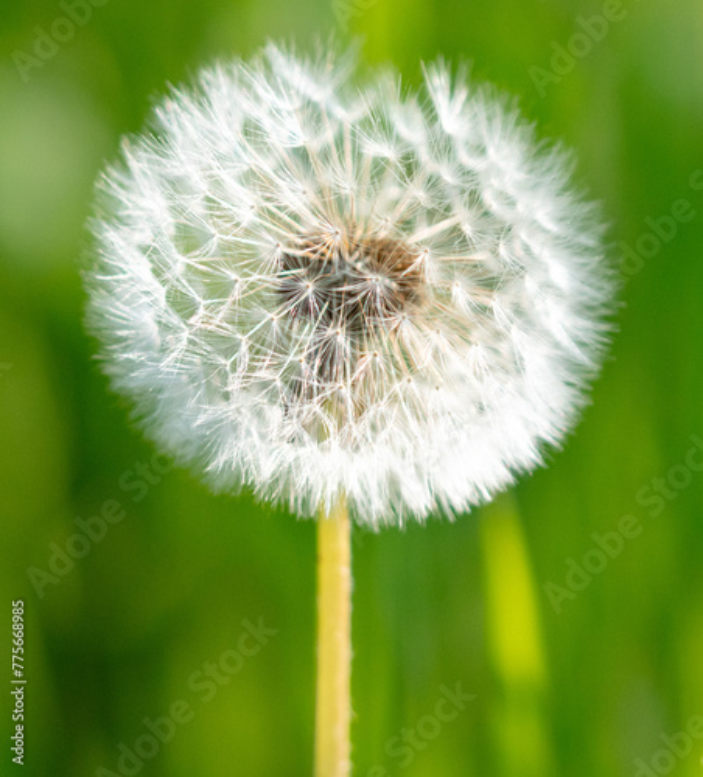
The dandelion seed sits 4 inches from the camera.
